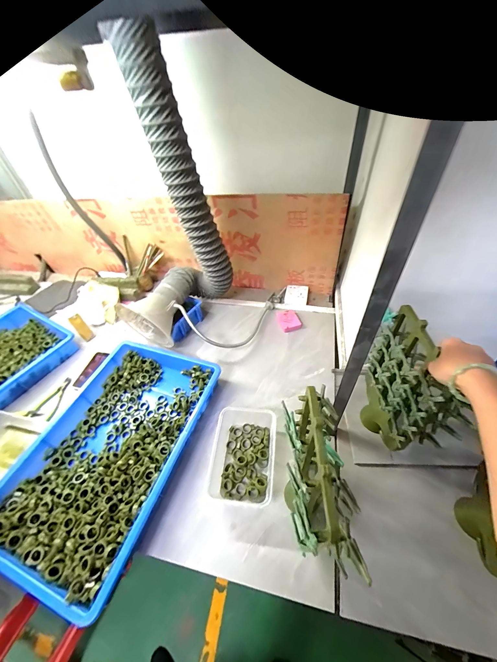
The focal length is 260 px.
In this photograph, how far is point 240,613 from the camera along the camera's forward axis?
1.01 m

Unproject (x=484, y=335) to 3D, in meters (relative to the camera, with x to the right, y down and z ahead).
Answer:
(0.578, 0.010, 0.637)

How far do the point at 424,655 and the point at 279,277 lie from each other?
135.4cm

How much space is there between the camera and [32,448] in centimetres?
67.3

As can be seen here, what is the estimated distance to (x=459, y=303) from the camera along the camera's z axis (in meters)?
0.61

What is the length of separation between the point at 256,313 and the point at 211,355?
23.8cm

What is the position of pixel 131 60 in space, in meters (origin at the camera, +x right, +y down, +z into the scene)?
(-0.240, -0.553, 0.531)

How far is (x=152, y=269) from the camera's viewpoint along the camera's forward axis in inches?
44.82

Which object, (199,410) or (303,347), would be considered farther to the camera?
(303,347)

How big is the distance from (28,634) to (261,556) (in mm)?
1254

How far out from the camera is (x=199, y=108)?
780 millimetres

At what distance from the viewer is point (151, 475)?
2.044ft

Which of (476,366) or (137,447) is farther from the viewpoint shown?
(137,447)

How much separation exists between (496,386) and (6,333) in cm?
137.3

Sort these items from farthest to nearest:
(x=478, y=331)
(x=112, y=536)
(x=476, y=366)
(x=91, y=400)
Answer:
(x=91, y=400) → (x=478, y=331) → (x=112, y=536) → (x=476, y=366)

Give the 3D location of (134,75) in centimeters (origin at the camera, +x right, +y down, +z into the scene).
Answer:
(-24.0, -53.8, 54.7)

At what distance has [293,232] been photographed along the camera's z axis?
0.92 m

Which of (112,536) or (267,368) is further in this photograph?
(267,368)

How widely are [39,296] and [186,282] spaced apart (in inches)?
33.47

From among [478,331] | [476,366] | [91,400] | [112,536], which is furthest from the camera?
[91,400]

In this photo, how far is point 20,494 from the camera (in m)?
0.61

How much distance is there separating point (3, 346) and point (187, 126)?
975 millimetres

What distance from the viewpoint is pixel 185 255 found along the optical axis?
110.1 centimetres
